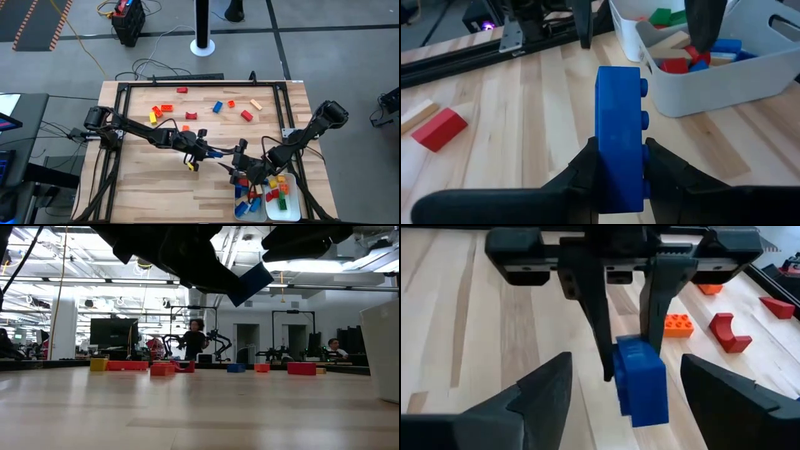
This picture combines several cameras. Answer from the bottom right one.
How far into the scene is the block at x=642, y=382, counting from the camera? 12.2 centimetres
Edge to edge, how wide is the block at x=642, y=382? 2.5 centimetres
